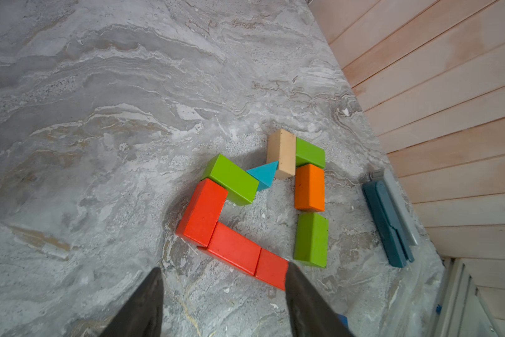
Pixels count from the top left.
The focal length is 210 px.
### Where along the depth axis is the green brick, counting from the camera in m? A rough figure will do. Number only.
0.24

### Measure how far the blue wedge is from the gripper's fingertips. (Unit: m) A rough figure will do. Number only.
0.18

